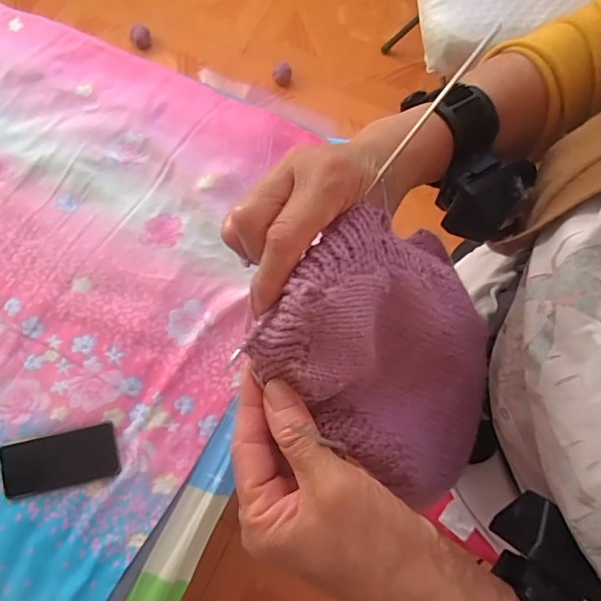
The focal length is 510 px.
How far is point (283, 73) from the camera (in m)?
1.424
